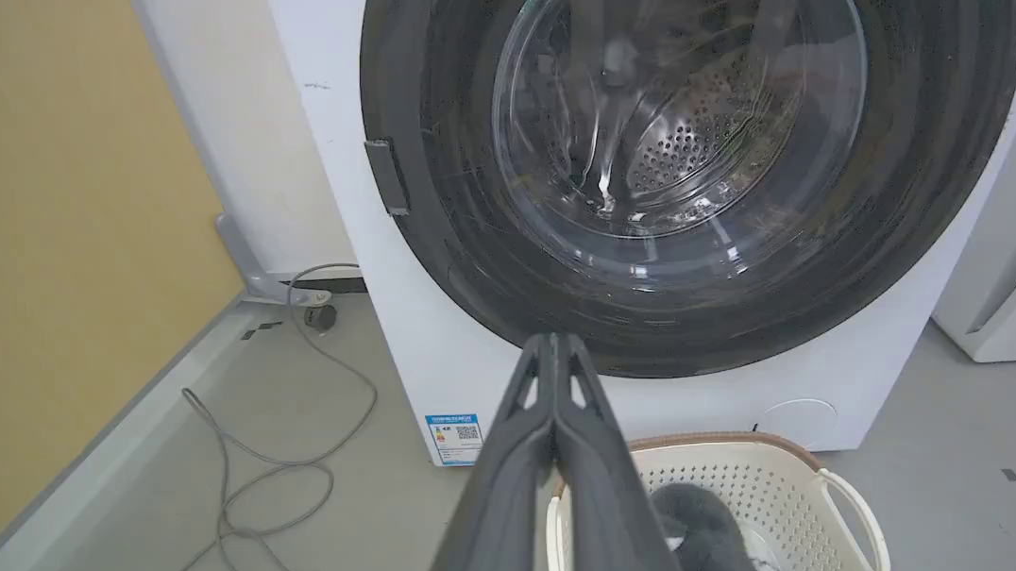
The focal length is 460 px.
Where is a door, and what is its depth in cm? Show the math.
Position in the image: (436, 180)
Edge pixels: (377, 185), (973, 185)
Span in pixels = 973 - 377 = 596 px
True span ~ 48.3 cm
Distance = focal length * true span / span in pixels = 460 * 48.3 / 596 = 37.3 cm
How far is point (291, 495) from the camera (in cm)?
69.5
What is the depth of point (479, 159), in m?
0.40
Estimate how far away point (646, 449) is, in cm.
53.4
